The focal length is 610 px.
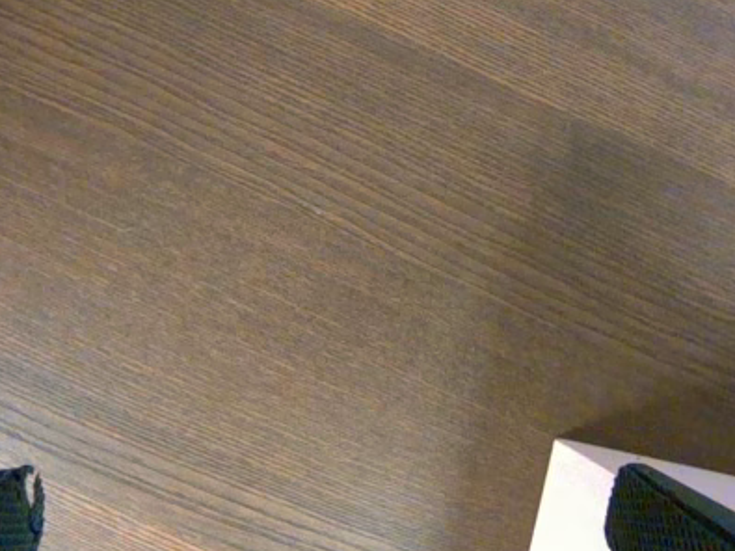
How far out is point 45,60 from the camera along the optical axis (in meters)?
0.30

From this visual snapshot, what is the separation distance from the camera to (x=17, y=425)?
0.29m

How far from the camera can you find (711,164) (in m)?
0.33

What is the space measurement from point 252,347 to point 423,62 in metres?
0.17

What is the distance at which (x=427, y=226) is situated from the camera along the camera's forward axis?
0.32 meters

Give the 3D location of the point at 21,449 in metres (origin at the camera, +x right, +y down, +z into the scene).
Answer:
(-0.177, 0.089, 0.295)

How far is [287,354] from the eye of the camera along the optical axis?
0.31m

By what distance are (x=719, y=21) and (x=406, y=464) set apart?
28.5cm

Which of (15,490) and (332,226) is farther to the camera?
(332,226)

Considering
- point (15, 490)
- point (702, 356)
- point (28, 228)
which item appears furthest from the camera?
point (702, 356)

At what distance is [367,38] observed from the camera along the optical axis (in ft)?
1.04

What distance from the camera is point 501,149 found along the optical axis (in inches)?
12.59

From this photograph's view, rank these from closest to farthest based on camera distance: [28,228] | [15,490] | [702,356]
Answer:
[15,490] → [28,228] → [702,356]

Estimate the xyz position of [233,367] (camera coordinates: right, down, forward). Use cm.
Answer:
(-6.9, 4.7, 30.5)

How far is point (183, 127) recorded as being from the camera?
0.31 metres

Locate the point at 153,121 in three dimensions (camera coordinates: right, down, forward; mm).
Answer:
(-111, -79, 307)

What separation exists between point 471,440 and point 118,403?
0.18 metres

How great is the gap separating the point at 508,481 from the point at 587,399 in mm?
58

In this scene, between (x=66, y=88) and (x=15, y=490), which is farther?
(x=66, y=88)

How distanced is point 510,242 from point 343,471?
0.15 meters

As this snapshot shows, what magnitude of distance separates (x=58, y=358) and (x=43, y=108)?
0.424 ft

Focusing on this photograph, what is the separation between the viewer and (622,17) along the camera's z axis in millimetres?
328

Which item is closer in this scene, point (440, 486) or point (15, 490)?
point (15, 490)
